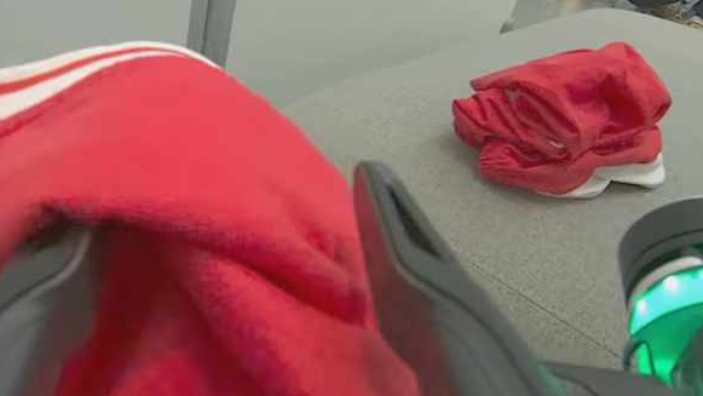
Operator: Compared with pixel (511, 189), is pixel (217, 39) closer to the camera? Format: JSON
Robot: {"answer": false}
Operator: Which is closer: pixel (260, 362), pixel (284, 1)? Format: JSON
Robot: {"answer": "pixel (260, 362)"}
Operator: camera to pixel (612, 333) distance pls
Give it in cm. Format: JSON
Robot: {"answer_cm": 42.7}
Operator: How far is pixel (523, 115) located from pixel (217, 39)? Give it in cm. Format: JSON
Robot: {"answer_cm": 47.1}
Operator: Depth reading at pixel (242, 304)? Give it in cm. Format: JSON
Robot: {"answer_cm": 9.2}
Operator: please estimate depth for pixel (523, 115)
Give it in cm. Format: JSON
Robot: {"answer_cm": 47.4}
